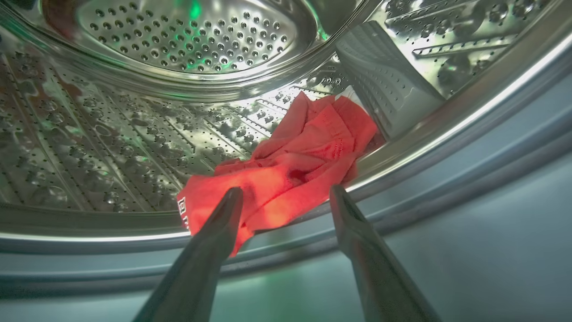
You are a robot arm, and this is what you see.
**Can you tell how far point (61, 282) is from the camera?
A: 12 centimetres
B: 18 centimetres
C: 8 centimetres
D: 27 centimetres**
A

